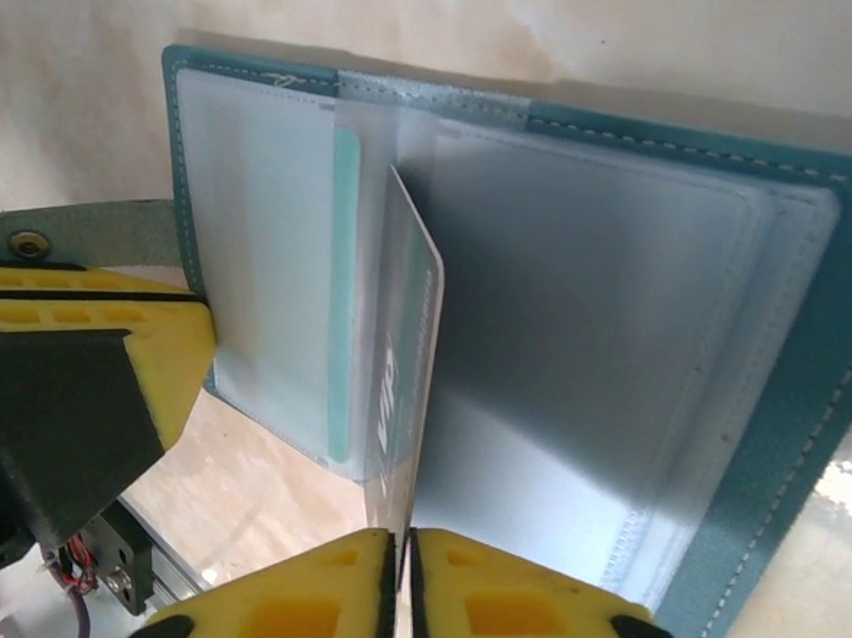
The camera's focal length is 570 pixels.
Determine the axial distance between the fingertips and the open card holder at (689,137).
18mm
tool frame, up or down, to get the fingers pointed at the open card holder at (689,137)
up
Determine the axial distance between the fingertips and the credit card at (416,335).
17mm
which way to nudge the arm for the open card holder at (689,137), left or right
right
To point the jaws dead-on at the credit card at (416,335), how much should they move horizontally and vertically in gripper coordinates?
2mm to the right and 32mm up
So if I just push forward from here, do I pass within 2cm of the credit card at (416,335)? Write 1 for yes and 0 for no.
0
